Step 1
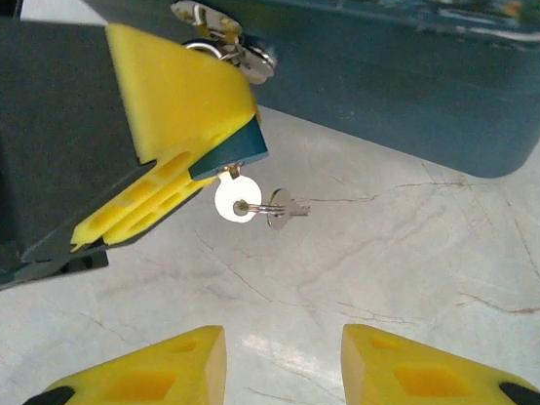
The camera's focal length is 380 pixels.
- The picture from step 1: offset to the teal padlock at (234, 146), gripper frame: left: 1.4 cm, up: 3.8 cm, forward: 3.7 cm
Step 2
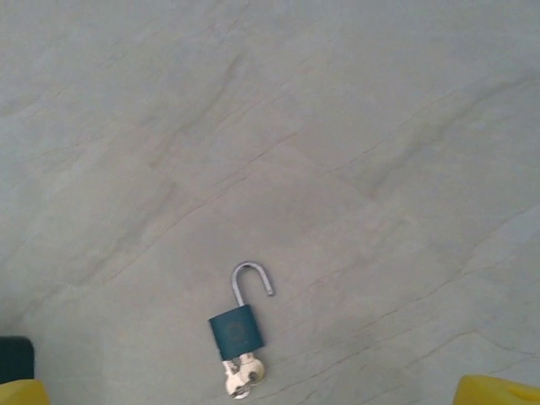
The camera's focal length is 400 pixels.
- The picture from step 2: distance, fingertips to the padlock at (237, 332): 12.8 cm
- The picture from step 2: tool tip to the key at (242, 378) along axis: 9.7 cm
